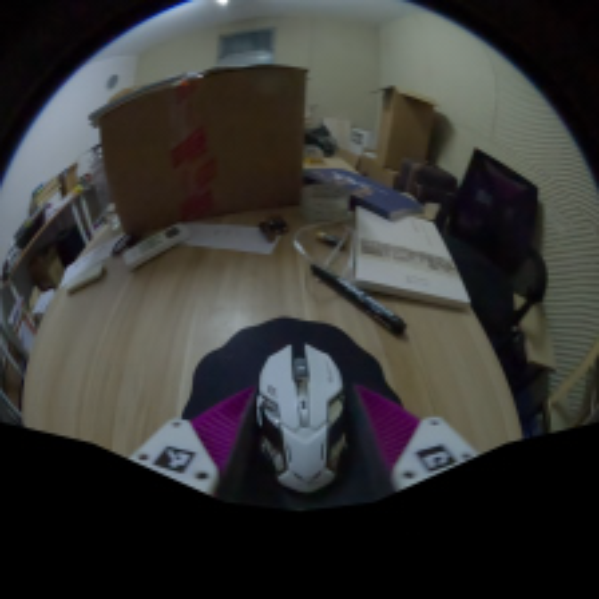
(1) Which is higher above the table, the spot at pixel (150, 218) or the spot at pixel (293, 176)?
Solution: spot at pixel (293, 176)
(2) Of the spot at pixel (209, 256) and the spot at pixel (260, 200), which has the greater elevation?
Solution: spot at pixel (260, 200)
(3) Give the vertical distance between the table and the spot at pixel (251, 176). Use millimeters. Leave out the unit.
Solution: 77
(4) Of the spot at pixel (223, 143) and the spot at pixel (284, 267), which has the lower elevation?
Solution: spot at pixel (284, 267)
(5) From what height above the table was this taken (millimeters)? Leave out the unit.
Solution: 206
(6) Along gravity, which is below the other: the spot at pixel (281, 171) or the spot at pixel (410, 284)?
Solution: spot at pixel (410, 284)
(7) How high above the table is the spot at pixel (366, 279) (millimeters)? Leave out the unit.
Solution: 18
